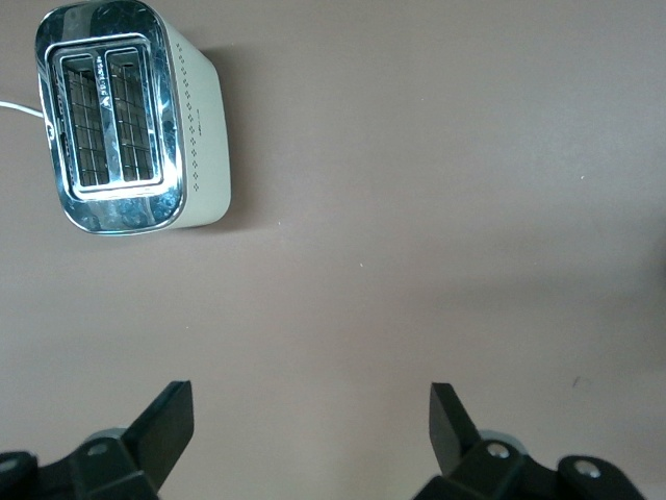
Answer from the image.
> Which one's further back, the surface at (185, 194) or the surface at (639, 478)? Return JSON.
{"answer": "surface at (639, 478)"}
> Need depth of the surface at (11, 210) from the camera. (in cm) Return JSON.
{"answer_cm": 64.6}
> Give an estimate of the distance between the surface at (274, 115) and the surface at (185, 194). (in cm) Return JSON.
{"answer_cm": 21.2}
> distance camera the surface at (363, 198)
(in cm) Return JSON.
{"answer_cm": 60.2}
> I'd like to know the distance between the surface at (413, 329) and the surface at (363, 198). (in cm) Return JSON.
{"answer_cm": 21.5}
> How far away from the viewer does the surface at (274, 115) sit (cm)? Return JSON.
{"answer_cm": 59.6}
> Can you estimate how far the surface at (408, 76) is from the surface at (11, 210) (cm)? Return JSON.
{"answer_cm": 65.8}
